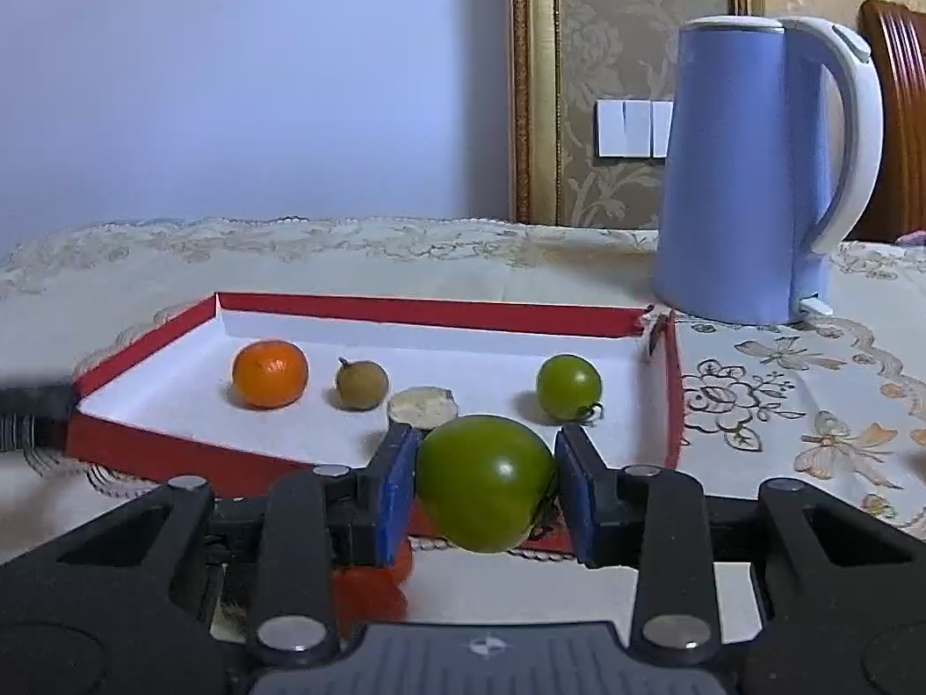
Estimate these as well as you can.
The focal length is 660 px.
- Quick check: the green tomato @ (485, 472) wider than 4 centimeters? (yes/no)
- No
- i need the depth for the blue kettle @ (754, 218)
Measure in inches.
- 17.8 inches
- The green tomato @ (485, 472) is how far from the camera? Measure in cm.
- 12.5 centimeters
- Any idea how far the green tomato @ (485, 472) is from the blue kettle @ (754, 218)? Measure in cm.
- 39.2 centimeters
